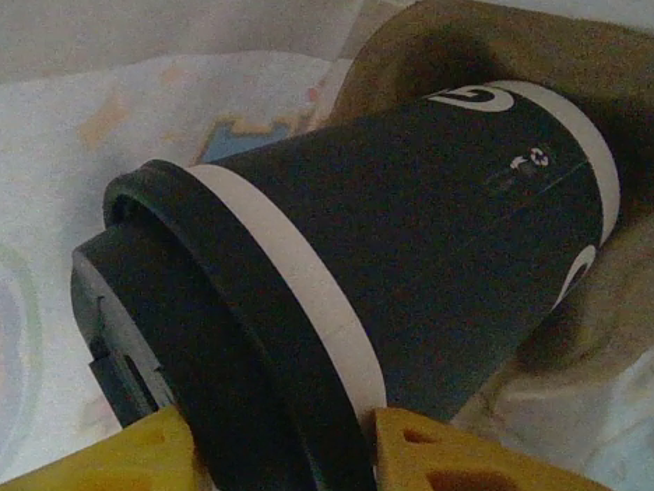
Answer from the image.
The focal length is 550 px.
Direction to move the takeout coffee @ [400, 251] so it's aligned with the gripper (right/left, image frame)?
left
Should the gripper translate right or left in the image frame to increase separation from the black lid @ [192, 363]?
right
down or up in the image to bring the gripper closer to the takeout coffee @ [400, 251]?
up
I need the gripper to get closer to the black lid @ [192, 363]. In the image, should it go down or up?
up
